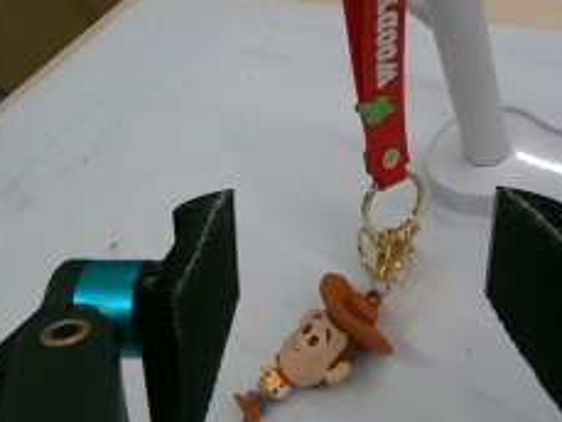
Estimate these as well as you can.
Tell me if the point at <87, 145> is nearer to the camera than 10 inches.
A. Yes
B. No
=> B
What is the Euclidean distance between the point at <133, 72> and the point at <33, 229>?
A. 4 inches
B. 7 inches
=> B
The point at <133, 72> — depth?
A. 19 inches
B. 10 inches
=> A
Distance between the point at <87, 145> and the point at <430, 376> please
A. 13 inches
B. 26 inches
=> A
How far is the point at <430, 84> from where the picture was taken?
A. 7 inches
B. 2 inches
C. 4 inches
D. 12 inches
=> D
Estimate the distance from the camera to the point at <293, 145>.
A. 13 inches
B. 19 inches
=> A
